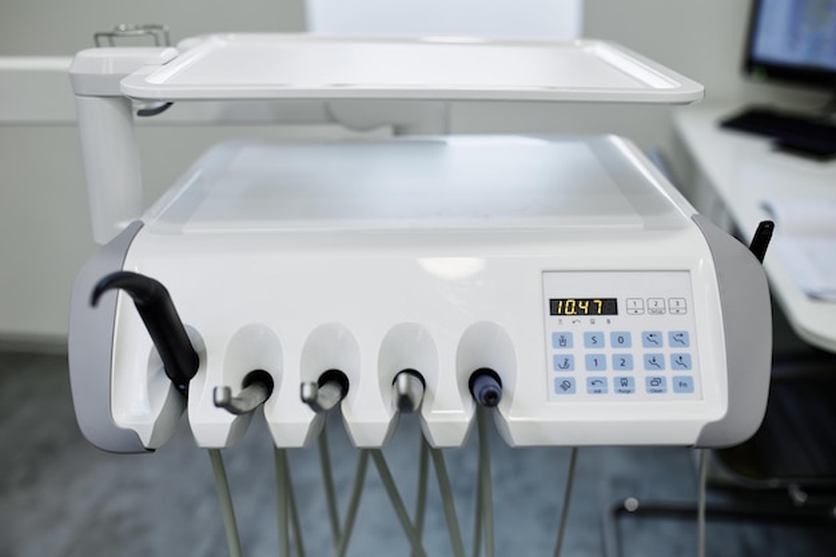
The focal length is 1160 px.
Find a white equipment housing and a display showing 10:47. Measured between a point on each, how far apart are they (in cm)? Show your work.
White equipment housing: at (422, 261), depth: about 87.1 cm
Display showing 10:47: at (582, 306), depth: about 87.3 cm
Offset in the image plane: about 12.5 cm
Depth offset = 87.3 - 87.1 = 0.2 cm
Distance = sqrt(offset in the image plane^2 + depth offset^2) = sqrt(12.5^2 + 0.2^2) = 12.5 cm
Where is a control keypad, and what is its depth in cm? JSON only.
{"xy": [627, 346], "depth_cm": 86.3}
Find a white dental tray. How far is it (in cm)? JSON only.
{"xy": [406, 70], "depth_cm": 93.2}
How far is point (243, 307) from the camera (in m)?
0.87
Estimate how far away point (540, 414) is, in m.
0.85
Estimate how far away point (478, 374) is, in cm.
87.3
